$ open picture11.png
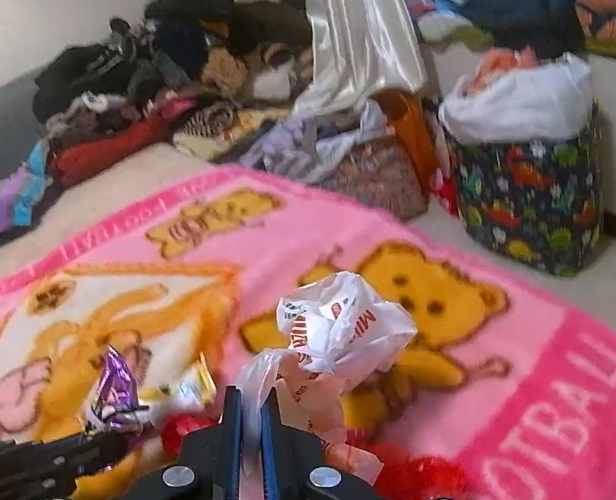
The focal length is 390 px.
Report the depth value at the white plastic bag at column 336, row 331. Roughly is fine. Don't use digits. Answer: sixteen centimetres
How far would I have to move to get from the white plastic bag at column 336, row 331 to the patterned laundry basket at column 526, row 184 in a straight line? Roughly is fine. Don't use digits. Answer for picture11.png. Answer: one hundred one centimetres
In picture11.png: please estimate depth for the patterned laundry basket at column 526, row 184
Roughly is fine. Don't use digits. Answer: ninety-five centimetres
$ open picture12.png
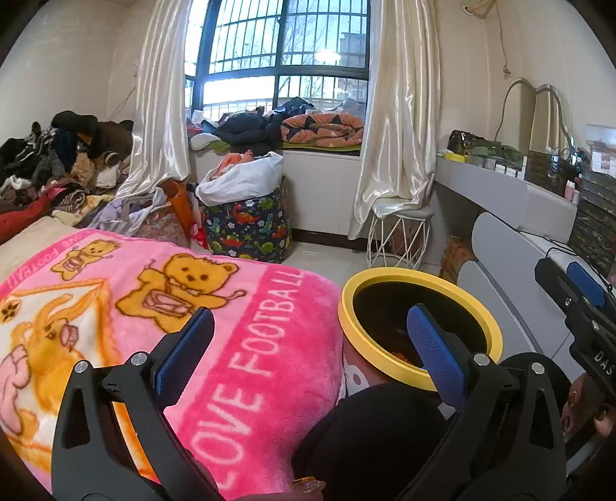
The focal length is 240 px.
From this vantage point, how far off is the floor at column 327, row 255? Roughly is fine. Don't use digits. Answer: one hundred fifty-seven centimetres
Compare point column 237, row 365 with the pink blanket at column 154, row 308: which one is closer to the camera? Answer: point column 237, row 365
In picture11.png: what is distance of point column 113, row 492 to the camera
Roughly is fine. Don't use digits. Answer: twenty centimetres
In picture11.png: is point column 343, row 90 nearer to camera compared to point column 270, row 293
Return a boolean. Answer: false
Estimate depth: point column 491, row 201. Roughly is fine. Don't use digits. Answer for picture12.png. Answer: sixty-two centimetres
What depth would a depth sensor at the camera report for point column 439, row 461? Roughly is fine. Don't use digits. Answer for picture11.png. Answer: eighteen centimetres
